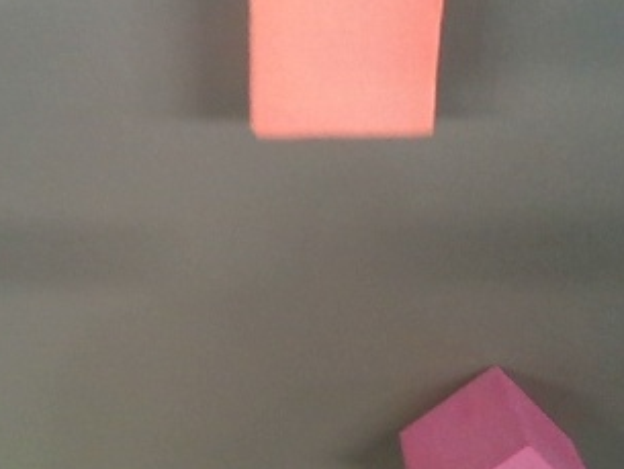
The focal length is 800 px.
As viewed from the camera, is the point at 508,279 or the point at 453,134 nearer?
the point at 453,134

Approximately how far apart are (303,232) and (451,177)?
0.220 ft

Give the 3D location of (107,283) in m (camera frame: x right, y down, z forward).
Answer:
(-0.095, 0.023, 0.361)

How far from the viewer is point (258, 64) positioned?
261 mm

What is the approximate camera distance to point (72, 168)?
0.337 meters

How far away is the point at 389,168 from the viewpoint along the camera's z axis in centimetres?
34.2

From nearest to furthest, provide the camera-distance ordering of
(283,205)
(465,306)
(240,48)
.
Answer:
(240,48)
(283,205)
(465,306)

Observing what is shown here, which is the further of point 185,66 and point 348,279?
point 348,279

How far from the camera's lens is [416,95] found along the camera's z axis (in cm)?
26.8

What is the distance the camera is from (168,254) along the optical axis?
1.167 ft

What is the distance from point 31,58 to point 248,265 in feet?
0.427

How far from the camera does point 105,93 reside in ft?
1.060

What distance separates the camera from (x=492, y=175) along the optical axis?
34.5 centimetres

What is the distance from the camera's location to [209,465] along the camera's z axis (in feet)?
1.333

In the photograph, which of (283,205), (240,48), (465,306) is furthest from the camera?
(465,306)

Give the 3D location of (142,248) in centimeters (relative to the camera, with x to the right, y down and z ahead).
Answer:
(-7.7, 0.6, 35.4)

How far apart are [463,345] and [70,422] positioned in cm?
19.7

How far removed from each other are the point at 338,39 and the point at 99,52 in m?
0.112

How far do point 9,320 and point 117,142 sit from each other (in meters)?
0.108

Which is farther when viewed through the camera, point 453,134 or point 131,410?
point 131,410

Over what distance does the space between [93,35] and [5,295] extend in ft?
0.436

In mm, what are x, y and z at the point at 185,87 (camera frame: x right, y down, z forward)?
(-53, -61, 324)

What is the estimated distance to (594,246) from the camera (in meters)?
0.360
